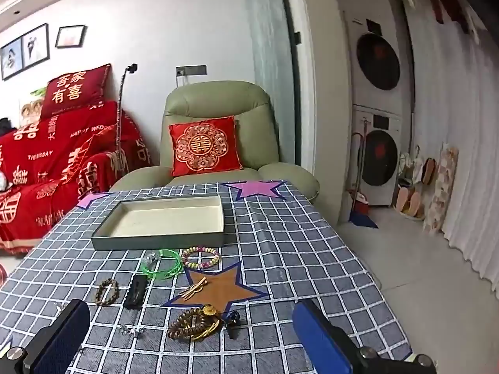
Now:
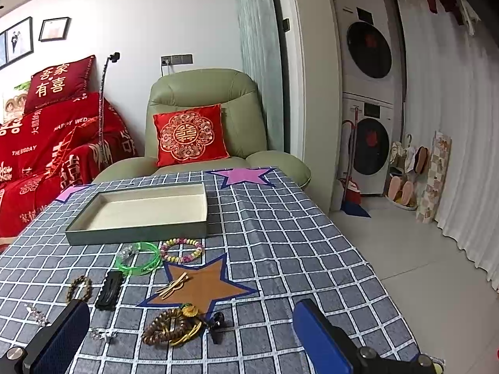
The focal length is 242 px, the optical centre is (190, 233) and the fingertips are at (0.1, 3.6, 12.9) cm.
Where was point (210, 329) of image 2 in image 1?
[227, 326]
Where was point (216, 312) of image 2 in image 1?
[232, 312]
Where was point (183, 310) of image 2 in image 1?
[203, 309]
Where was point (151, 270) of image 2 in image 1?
[173, 274]
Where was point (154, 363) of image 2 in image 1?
[178, 355]
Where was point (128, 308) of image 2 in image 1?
[153, 307]
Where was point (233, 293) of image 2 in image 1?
[246, 296]
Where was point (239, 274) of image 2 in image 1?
[252, 279]
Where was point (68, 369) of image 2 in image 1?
[99, 362]
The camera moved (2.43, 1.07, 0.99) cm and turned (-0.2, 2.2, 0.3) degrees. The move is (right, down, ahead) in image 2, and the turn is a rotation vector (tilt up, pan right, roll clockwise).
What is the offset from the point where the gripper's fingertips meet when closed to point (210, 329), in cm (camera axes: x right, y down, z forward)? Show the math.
Same point in image 1: (227, 326)
Lens distortion: too large to triangulate
Depth by eye ≈ 27.6 cm
Right of the camera ≈ 2.5 cm
Down from the camera ≈ 11.7 cm
From the fingertips = (right, down, depth) - fingertips = (2.5, 11.7, 27.6) - (0.1, 3.6, 12.9) = (2.4, 8.1, 14.7) cm
If I closed now, would that point be between the fingertips? no
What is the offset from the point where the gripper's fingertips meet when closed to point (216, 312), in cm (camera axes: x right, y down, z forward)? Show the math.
Same point in image 1: (232, 312)
Lens distortion: too large to triangulate
Depth by eye ≈ 29.8 cm
Right of the camera ≈ 3.4 cm
Down from the camera ≈ 10.2 cm
From the fingertips = (right, down, depth) - fingertips = (3.4, 10.2, 29.8) - (0.1, 3.6, 12.9) = (3.3, 6.6, 16.9) cm
If I closed now, would that point be between the fingertips? no
